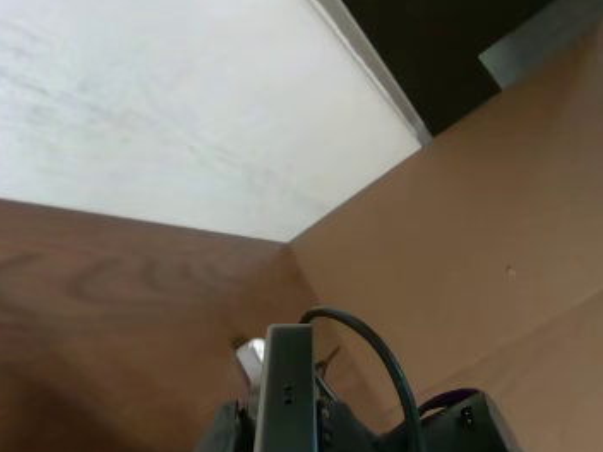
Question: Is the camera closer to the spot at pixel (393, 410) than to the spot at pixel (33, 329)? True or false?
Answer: false

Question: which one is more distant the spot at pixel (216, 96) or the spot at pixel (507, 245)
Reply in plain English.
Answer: The spot at pixel (507, 245) is the farther one.

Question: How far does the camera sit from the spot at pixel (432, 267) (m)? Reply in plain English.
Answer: Estimated at 1.096 metres.

